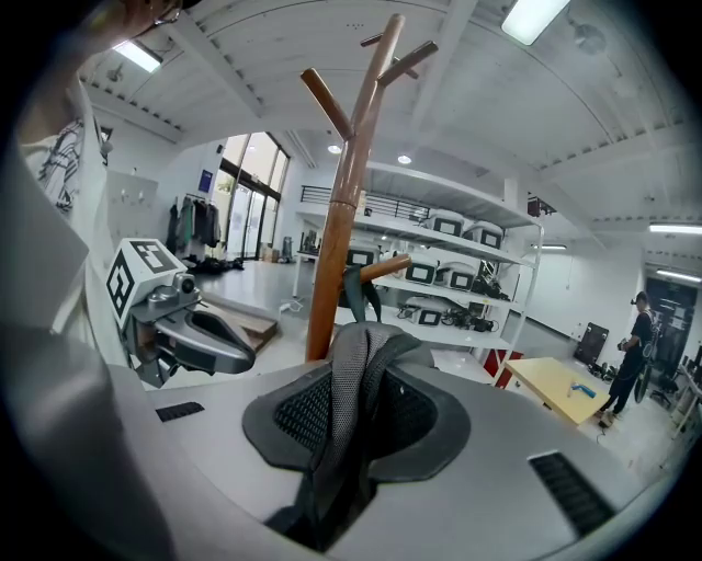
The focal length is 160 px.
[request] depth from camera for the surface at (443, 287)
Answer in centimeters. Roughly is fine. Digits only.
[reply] 138
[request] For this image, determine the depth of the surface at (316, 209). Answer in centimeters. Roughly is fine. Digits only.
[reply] 663
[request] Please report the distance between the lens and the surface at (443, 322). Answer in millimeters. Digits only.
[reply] 1623
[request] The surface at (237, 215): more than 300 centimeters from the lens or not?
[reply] yep
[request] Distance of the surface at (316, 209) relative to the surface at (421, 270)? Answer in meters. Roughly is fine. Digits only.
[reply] 6.52
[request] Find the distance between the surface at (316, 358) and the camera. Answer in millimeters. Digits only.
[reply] 201
